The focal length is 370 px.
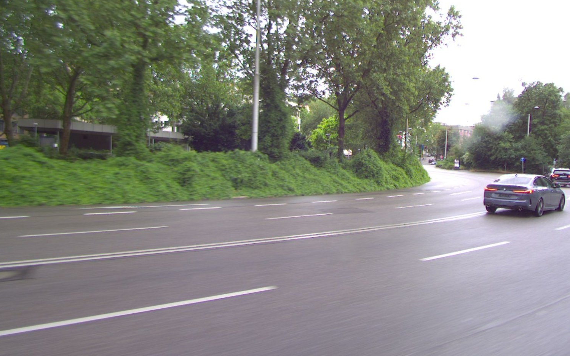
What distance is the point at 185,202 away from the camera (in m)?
15.9

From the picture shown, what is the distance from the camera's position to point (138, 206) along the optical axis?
14.5 meters

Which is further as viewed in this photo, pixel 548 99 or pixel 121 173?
pixel 548 99

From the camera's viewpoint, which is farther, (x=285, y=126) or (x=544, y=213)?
(x=285, y=126)

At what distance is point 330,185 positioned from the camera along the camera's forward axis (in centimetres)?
2386

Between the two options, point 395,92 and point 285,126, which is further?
point 395,92

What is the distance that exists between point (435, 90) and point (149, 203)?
100.0 ft

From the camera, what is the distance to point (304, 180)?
23.4 meters

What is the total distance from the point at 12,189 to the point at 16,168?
100 centimetres

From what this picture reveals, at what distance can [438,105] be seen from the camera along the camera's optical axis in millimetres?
34913

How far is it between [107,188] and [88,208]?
9.96 feet

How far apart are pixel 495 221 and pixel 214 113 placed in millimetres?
30131

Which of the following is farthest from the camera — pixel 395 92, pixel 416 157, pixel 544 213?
pixel 416 157

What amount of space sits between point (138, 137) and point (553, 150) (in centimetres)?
7926

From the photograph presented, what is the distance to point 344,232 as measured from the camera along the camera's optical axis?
8795 mm

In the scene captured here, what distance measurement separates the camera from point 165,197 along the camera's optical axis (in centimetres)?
1748

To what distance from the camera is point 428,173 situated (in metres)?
47.0

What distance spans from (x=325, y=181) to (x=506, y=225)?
48.2 ft

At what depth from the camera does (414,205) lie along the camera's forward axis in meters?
14.7

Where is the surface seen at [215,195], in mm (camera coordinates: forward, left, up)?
(18679, 3336, -821)

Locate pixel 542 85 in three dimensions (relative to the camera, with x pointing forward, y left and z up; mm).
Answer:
(71140, -51969, 18049)

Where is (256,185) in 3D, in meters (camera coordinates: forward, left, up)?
(20.69, 1.55, -0.40)

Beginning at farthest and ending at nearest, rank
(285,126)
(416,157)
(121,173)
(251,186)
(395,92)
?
(416,157), (395,92), (285,126), (251,186), (121,173)
